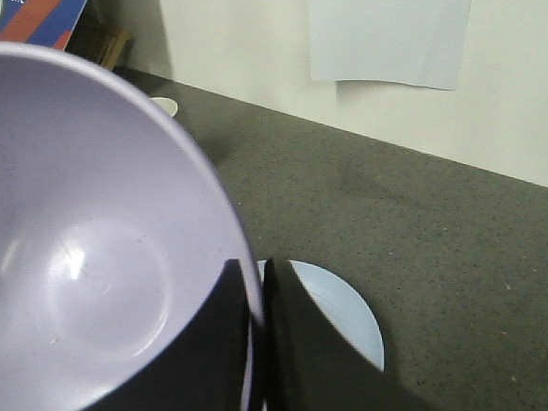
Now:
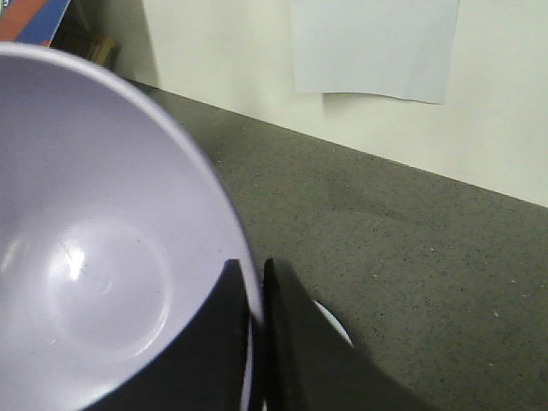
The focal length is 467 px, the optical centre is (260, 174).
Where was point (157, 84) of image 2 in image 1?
[171, 76]
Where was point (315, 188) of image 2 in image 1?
[330, 173]
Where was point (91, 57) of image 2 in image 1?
[105, 49]
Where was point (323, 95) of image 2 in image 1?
[338, 83]
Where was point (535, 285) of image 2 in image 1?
[545, 260]
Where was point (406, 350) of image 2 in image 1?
[423, 320]
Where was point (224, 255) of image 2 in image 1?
moved
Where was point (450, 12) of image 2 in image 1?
[463, 1]
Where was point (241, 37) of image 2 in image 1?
[257, 28]
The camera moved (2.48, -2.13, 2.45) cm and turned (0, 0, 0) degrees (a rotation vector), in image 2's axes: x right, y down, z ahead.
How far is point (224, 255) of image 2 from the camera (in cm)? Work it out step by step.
Match in image 1: it moved, so can't triangulate
Estimated depth ≈ 13.8 cm
